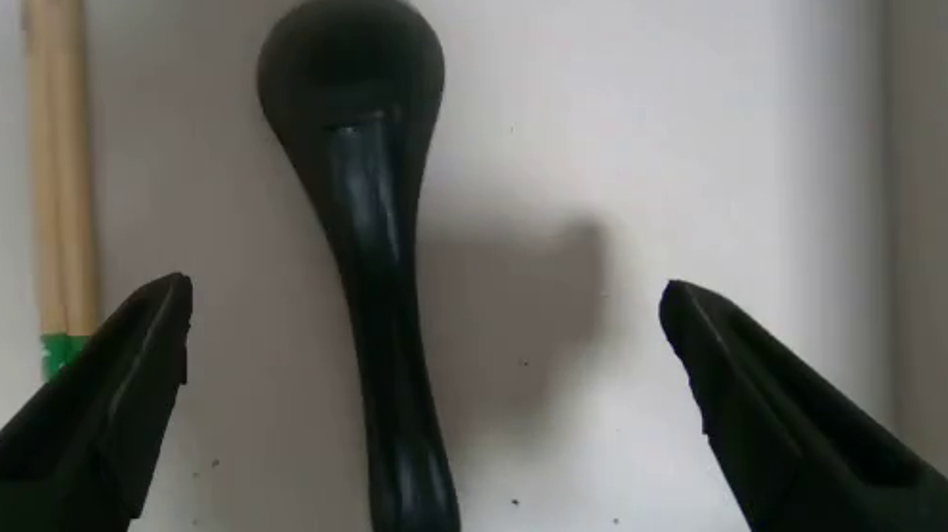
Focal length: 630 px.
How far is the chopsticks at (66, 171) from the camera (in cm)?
16.0
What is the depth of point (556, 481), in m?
0.17
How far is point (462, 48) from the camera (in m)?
0.17
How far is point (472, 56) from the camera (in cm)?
17.2
